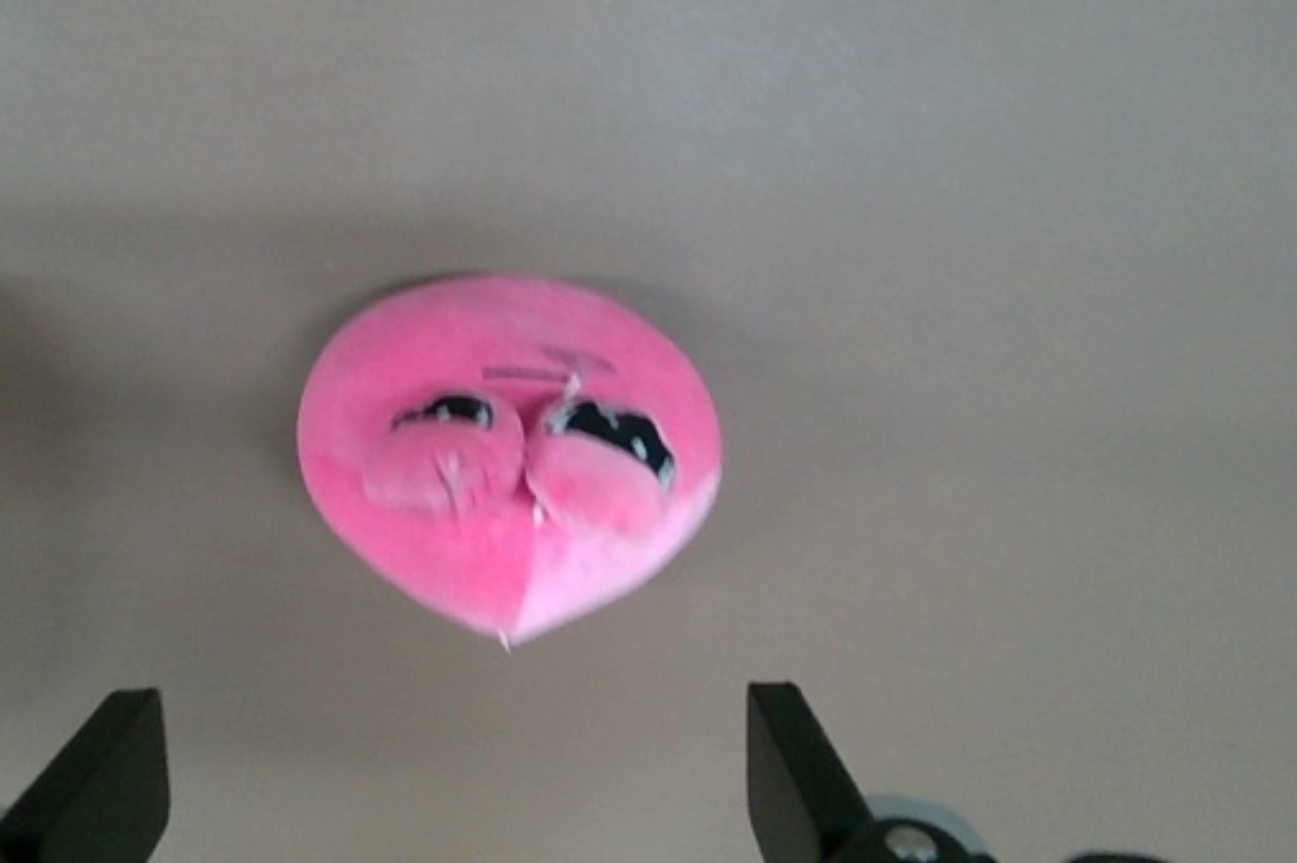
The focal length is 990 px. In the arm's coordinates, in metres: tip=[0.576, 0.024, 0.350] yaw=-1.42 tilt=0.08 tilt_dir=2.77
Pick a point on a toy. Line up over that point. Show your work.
Toy: pixel (514, 468)
Where the gripper would land: (506, 419)
Error right in the picture ≈ 0.002 m
Error up in the picture ≈ -0.015 m
Picture right, in the arm's axes = (cos(yaw), sin(yaw)) = (cos(-1.42), sin(-1.42)) = (0.150, -0.989)
Picture up, in the arm's axes = (-sin(yaw), cos(yaw)) = (0.989, 0.150)
Move = error right * picture right + error up * picture up = 0.002 * (0.150, -0.989) + (-0.015) * (0.989, 0.150) = (-0.015, -0.004) m
Target = tip + move = (0.576, 0.024) + (-0.015, -0.004) = (0.561, 0.020) m
Distance to move = sqrt((-0.015)^2 + (-0.004)^2) = 0.016 m
Lined up already (within 0.02 m)? 0.016 < 0.02, so yes
